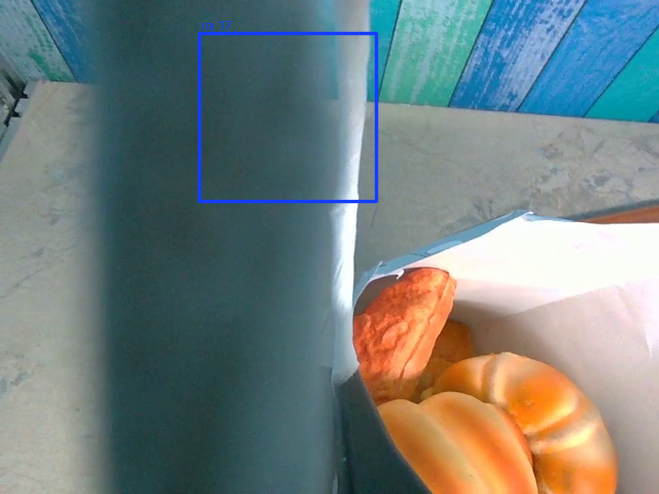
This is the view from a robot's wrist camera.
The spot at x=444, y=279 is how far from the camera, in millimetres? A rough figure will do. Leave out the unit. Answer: 190
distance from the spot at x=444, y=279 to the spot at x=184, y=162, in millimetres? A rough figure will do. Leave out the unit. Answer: 279
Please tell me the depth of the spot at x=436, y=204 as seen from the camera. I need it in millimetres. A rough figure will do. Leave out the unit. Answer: 443
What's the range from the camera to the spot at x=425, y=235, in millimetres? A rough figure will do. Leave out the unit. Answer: 424
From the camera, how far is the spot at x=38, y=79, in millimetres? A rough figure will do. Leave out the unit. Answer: 495
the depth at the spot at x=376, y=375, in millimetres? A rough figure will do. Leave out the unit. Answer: 164
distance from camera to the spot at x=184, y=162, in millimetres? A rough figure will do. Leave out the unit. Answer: 372
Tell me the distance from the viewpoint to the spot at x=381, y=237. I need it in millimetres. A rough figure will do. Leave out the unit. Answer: 418
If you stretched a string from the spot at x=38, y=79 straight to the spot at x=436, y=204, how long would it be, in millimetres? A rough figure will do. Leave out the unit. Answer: 509
